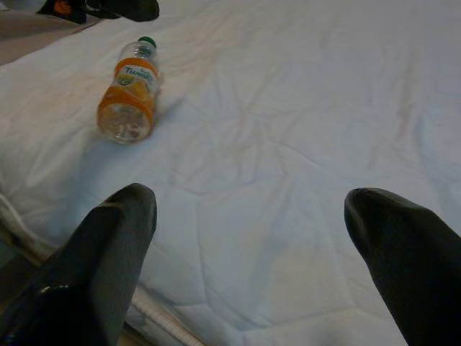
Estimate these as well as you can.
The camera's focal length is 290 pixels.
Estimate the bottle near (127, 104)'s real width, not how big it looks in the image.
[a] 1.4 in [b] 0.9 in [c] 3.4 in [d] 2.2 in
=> [d] 2.2 in
